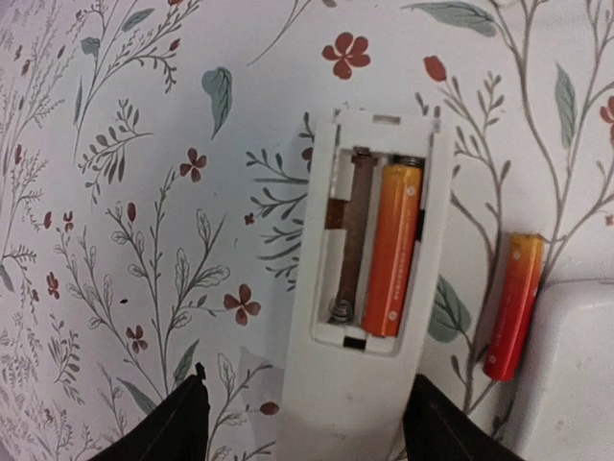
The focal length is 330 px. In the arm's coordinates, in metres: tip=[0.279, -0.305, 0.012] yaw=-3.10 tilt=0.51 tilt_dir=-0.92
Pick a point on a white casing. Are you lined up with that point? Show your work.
White casing: at (346, 396)
Spot straight below the gripper: (305, 392)
Error right in the picture ≈ 0.015 m
Error up in the picture ≈ 0.005 m
Picture right, in the arm's axes = (cos(yaw), sin(yaw)) = (cos(-3.10), sin(-3.10)) = (-0.999, -0.042)
Picture up, in the arm's axes = (-sin(yaw), cos(yaw)) = (0.042, -0.999)
Move = error right * picture right + error up * picture up = 0.015 * (-0.999, -0.042) + 0.005 * (0.042, -0.999) = (-0.015, -0.006) m
New position = tip + move = (0.279, -0.305) + (-0.015, -0.006) = (0.264, -0.311) m
Length of the move = sqrt((-0.015)^2 + (-0.006)^2) = 0.016 m
Lined up (within 0.02 m)? 0.016 < 0.02, so yes
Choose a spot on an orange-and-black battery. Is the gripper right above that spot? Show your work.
Orange-and-black battery: at (401, 178)
Spot straight below the gripper: (305, 392)
Error right in the picture ≈ 0.028 m
Error up in the picture ≈ 0.064 m
Picture right, in the arm's axes = (cos(yaw), sin(yaw)) = (cos(-3.10), sin(-3.10)) = (-0.999, -0.042)
Picture up, in the arm's axes = (-sin(yaw), cos(yaw)) = (0.042, -0.999)
Move = error right * picture right + error up * picture up = 0.028 * (-0.999, -0.042) + 0.064 * (0.042, -0.999) = (-0.025, -0.065) m
New position = tip + move = (0.279, -0.305) + (-0.025, -0.065) = (0.254, -0.370) m
Length of the move = sqrt((-0.025)^2 + (-0.065)^2) = 0.070 m
Lined up (within 0.02 m)? 0.070 >= 0.02, so no
